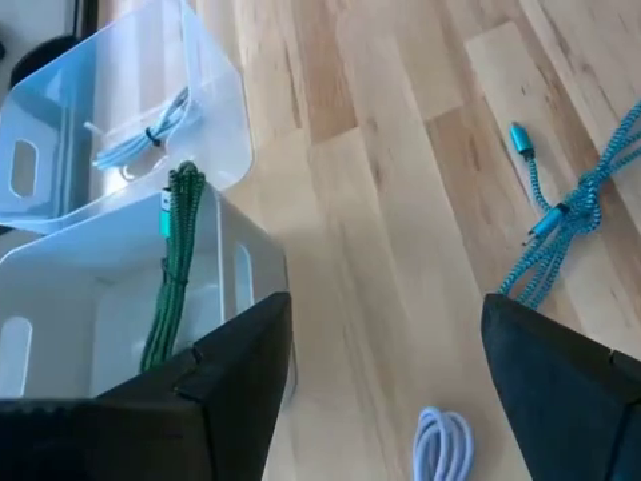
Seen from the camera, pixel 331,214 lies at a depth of 303 millimetres.
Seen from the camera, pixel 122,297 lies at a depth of 360 millimetres.
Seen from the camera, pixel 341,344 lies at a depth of 271 millimetres.
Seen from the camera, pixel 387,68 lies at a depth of 321 millimetres.
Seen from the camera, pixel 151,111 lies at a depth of 432 millimetres.
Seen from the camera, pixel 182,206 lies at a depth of 242 millimetres.
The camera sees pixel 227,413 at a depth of 64 millimetres.
